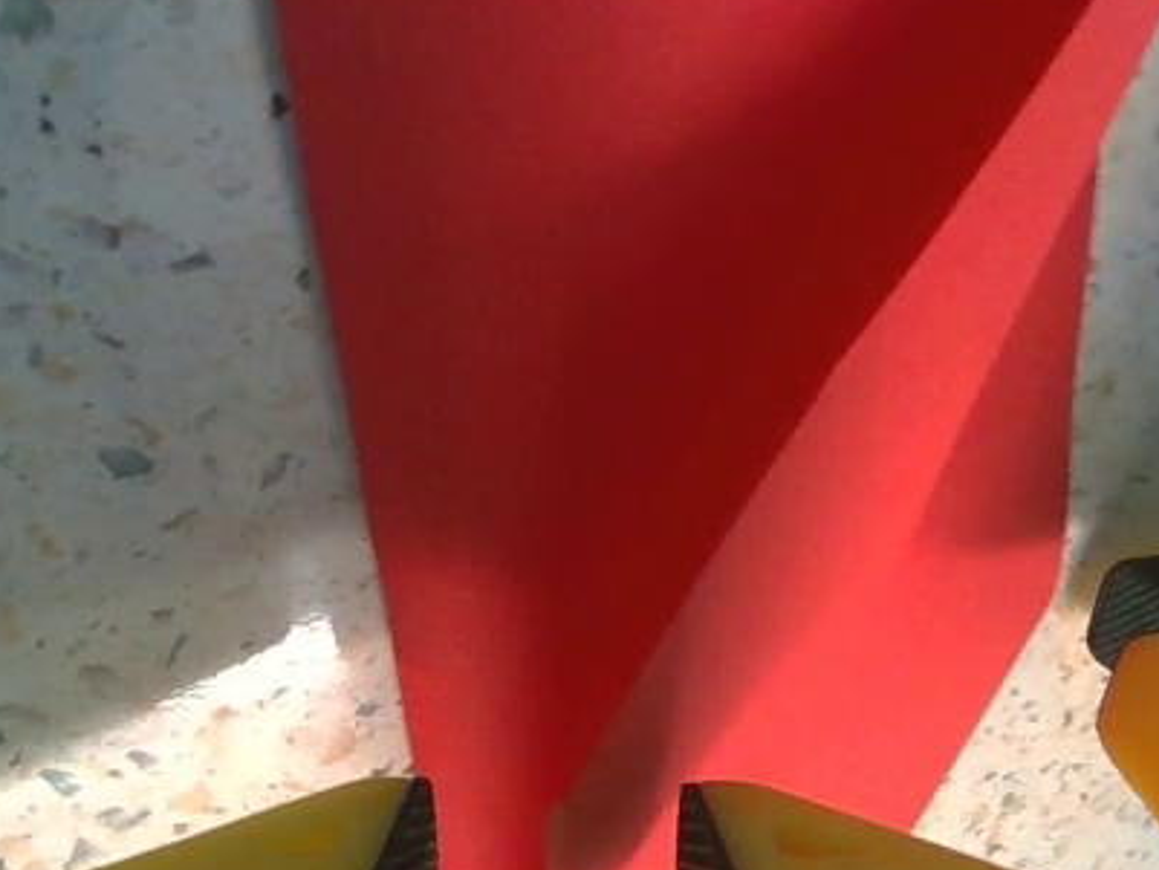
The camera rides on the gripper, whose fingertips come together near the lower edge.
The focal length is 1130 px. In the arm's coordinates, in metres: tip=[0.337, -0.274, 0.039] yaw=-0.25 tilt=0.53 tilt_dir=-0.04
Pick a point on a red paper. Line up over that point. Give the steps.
Red paper: pixel (698, 197)
Going straight down, the gripper lands at: (433, 682)
Offset right in the picture ≈ 0.029 m
Offset up in the picture ≈ 0.047 m
Picture right, in the arm's axes = (cos(yaw), sin(yaw)) = (cos(-0.25), sin(-0.25)) = (0.969, -0.247)
Picture up, in the arm's axes = (-sin(yaw), cos(yaw)) = (0.247, 0.969)
Move = offset right × picture right + offset up × picture up = 0.029 × (0.969, -0.247) + 0.047 × (0.247, 0.969) = (0.040, 0.038) m
Goal = tip + move = (0.337, -0.274) + (0.040, 0.038) = (0.377, -0.236) m
Distance to move = √(0.040² + 0.038²) = 0.055 m
Lined up to begin with (within 0.02 m)? 0.055 ≥ 0.02, so no
